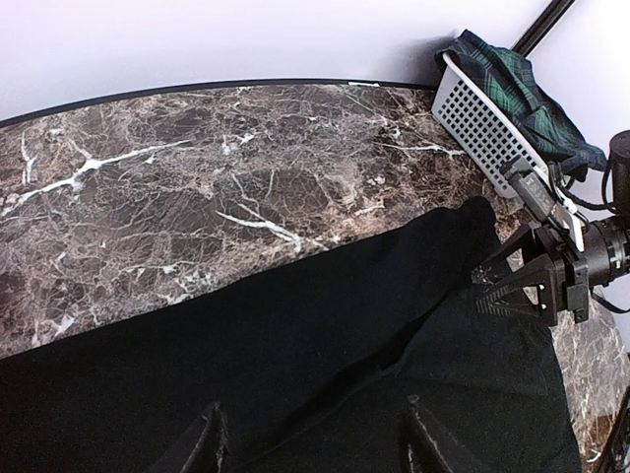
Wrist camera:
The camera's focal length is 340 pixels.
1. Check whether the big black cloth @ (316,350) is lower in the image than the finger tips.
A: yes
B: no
B: no
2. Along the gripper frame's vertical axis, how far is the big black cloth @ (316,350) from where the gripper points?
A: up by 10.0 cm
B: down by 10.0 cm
B: down by 10.0 cm
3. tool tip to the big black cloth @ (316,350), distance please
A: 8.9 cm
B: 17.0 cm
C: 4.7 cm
B: 17.0 cm
